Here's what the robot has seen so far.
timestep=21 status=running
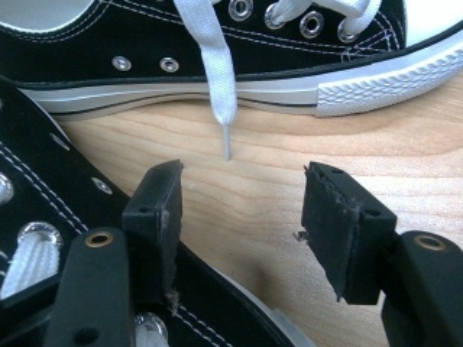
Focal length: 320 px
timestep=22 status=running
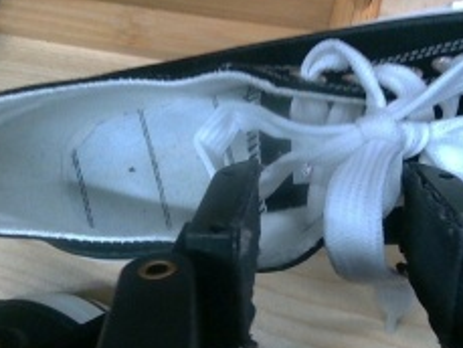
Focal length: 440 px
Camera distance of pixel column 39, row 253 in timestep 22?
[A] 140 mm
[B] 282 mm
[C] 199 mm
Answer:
[C]
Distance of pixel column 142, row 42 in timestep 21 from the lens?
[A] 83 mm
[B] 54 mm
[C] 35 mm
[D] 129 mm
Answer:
[D]
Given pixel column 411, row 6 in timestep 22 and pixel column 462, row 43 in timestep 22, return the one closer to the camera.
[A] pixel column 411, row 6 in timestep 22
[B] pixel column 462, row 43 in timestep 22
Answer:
[B]
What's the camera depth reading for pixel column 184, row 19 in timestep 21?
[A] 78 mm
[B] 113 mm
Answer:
[B]
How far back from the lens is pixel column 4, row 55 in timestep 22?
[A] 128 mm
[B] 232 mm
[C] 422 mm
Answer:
[B]
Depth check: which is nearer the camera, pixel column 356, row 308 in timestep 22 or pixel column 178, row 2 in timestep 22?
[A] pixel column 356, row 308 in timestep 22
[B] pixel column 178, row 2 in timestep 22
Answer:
[A]
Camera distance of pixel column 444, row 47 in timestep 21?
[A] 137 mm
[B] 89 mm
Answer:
[A]
